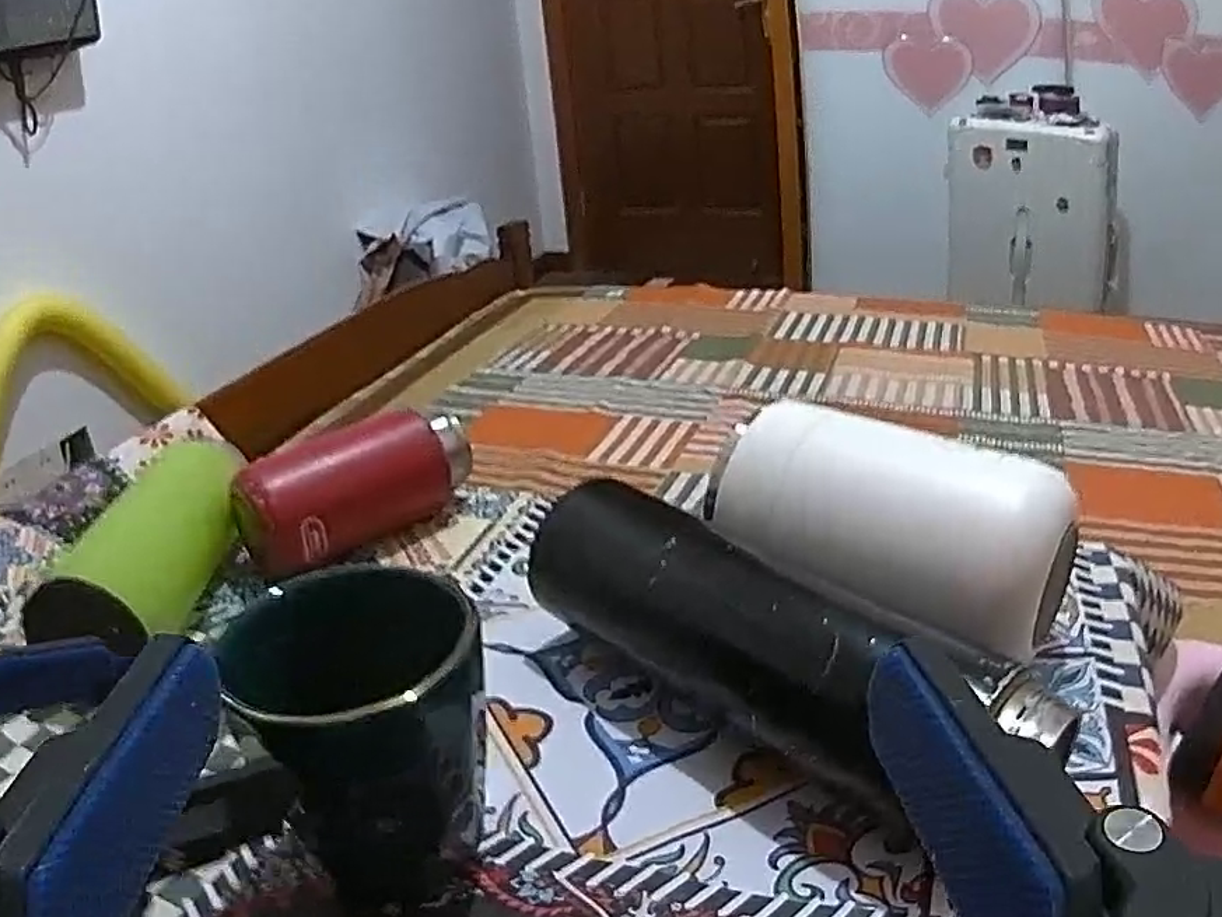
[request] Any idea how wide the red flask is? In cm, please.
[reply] 6 cm.
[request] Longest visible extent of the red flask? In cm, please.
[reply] 13 cm.
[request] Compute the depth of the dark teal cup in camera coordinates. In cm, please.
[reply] 25 cm.
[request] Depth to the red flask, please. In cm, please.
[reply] 41 cm.
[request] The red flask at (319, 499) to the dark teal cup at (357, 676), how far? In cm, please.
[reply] 17 cm.
